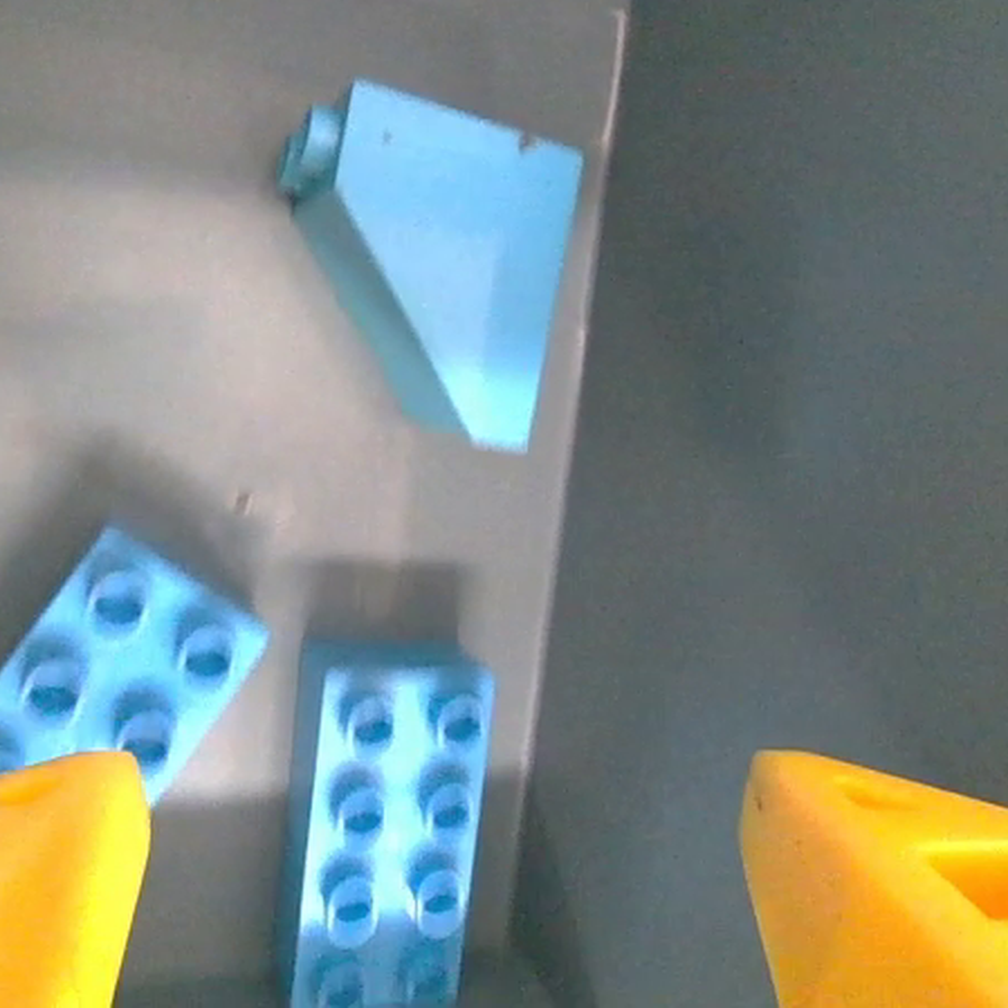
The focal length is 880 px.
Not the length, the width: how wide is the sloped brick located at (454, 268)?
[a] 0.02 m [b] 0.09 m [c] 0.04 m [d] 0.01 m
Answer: c
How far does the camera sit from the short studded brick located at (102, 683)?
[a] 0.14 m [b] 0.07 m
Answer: a
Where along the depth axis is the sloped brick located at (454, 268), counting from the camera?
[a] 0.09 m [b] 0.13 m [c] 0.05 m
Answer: b
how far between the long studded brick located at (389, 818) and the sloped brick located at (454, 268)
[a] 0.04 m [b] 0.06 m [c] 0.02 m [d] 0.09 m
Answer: d
